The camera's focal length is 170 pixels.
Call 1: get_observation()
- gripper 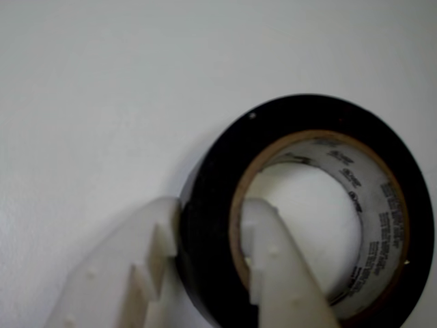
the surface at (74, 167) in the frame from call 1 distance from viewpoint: 0.123 metres.
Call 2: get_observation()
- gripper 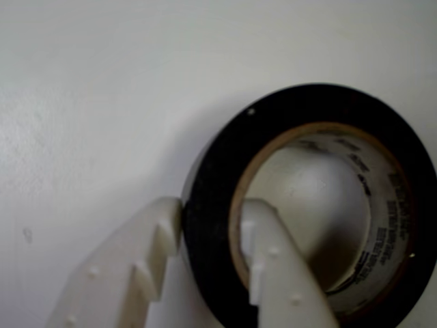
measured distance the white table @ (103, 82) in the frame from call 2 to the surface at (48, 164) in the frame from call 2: 0.079 metres.
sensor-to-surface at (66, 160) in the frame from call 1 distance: 0.123 metres.
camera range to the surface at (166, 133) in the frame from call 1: 0.136 metres.
